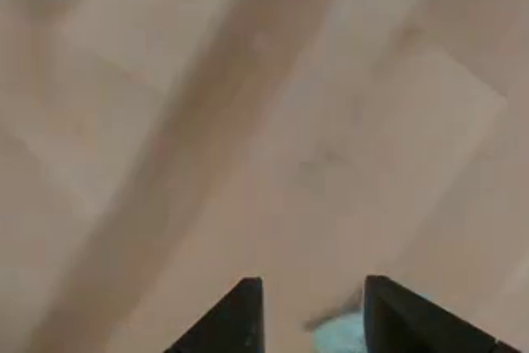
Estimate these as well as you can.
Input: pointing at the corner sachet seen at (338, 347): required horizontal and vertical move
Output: Move 18 millimetres right and 65 millimetres down to align with the corner sachet seen at (338, 347).
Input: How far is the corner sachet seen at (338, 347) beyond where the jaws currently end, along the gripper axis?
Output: 74 millimetres in the pointing direction.
